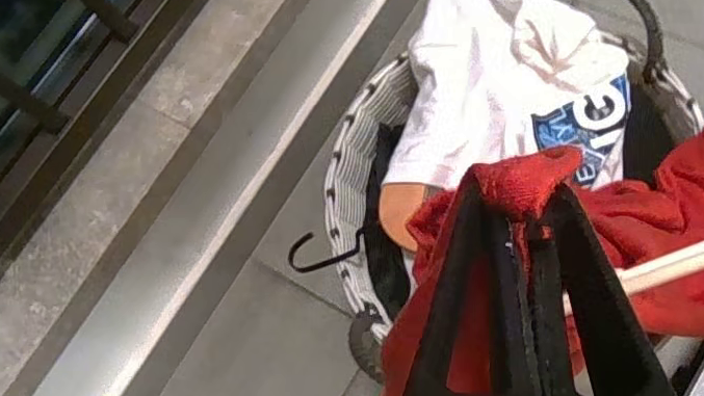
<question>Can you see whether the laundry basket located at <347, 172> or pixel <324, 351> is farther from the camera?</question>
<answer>pixel <324, 351></answer>
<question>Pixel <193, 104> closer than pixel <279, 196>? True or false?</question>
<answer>true</answer>
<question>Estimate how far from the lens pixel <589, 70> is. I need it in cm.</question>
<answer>around 61.4 centimetres</answer>
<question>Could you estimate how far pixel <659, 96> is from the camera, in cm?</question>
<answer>around 61.3 centimetres</answer>
